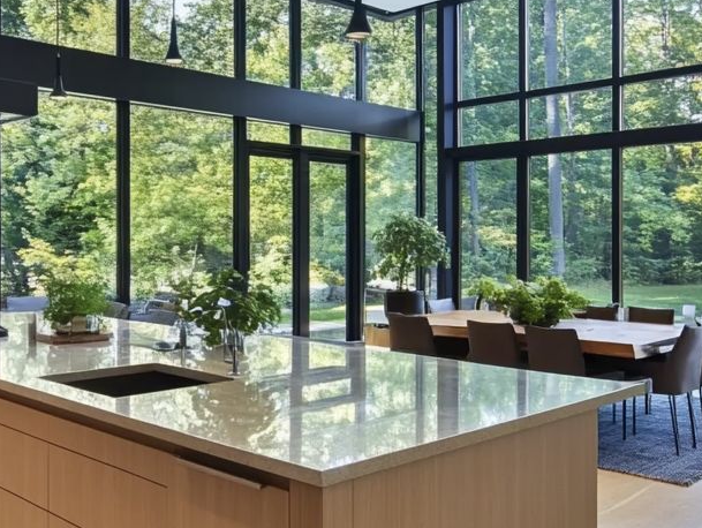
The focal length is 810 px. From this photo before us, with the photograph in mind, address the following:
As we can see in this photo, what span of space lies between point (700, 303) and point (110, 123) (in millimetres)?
5880

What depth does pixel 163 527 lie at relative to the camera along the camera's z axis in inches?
93.0

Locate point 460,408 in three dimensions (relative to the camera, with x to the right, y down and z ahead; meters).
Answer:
(0.33, 0.45, 2.62)

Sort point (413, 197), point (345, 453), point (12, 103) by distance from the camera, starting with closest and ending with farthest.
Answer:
point (345, 453) → point (12, 103) → point (413, 197)

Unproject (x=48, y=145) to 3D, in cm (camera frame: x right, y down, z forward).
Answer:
(-269, -105, 694)

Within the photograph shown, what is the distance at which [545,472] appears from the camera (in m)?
2.82

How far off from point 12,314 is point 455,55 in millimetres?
6648

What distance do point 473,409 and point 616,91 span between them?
269 inches

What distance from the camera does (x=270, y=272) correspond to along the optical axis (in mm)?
8954

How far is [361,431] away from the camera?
7.49 feet

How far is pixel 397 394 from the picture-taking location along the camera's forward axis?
2817 millimetres

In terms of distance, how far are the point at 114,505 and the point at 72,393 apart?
39 centimetres

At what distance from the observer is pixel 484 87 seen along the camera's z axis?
385 inches

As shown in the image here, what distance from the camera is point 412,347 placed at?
6.27 metres

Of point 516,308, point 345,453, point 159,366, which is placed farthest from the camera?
point 516,308

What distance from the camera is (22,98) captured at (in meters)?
4.05

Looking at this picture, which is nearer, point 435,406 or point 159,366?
point 435,406

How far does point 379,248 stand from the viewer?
9.66m

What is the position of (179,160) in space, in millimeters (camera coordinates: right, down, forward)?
(-1708, -1025, 7861)

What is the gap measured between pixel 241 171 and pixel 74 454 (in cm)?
604

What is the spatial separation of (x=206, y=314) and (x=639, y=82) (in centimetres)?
655

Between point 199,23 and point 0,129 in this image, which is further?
point 199,23
